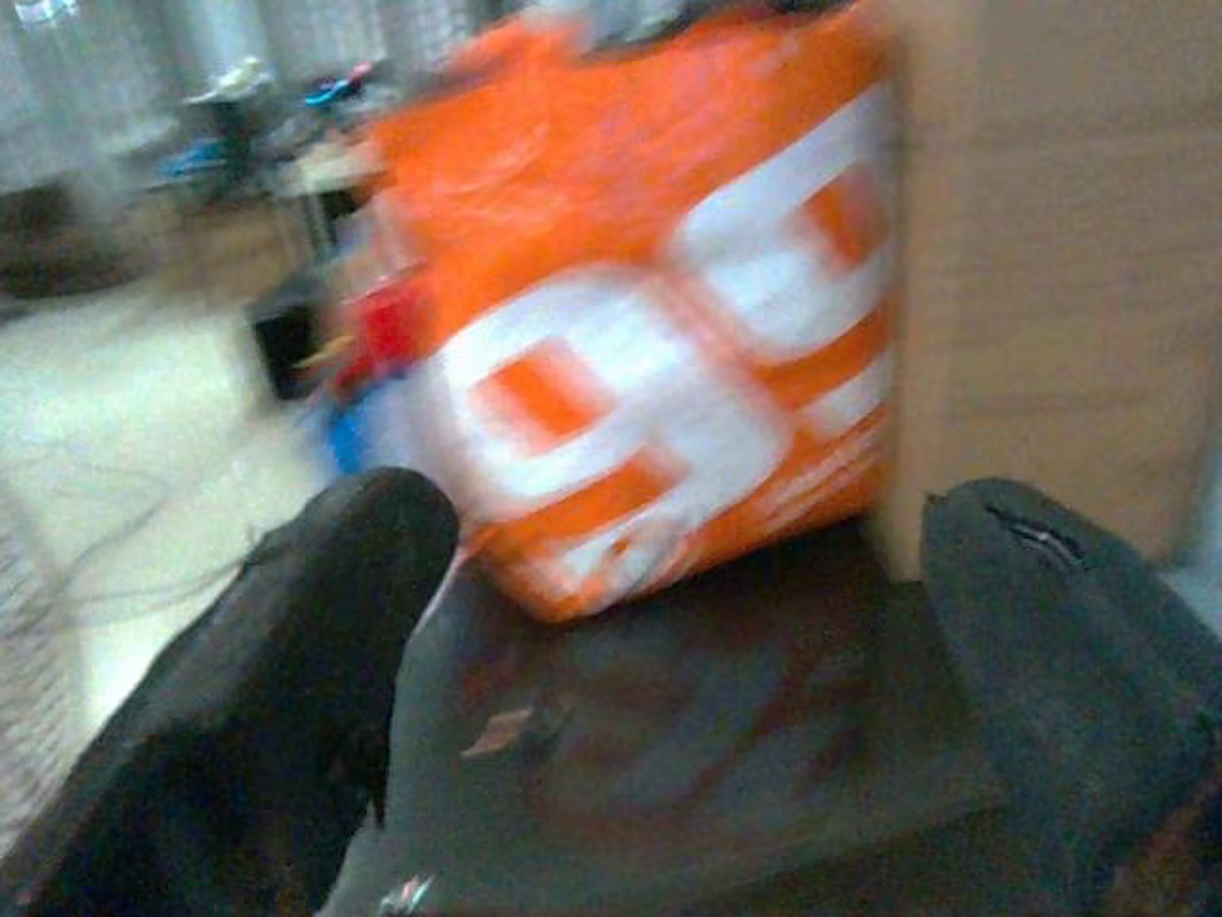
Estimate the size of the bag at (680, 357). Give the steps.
Actual span ≈ 30.5 cm
Edge pixels: (620, 55), (721, 561)
Span in pixels = √((721 - 620)² + (561 - 55)²) = 516 px
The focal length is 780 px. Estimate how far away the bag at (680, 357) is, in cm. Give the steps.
Depth = focal length × actual span / span in pixels = 780 × 30.5 / 516 = 46.1 cm
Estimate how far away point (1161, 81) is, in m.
0.383
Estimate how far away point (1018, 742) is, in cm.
7.7
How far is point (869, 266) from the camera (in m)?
0.471
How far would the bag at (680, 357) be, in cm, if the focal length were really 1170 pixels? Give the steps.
Depth = focal length × actual span / span in pixels = 1170 × 30.5 / 516 = 69.2 cm
